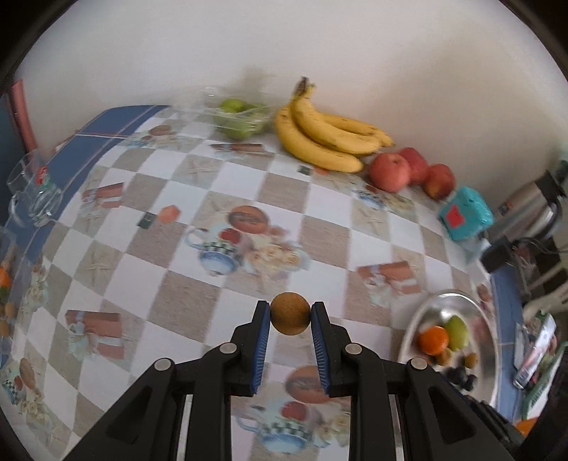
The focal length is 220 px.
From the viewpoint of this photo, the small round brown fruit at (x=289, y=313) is 11.7 centimeters away.
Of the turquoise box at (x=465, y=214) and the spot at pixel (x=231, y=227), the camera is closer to the spot at pixel (x=231, y=227).
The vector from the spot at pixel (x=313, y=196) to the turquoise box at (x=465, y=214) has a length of 28.2 centimeters.
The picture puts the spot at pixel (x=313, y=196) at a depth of 29.9 centimeters.
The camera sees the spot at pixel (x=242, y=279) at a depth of 22.4 centimeters.
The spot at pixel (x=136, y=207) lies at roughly 23.9 centimeters from the camera.
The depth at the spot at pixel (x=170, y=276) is 20.8 centimeters.
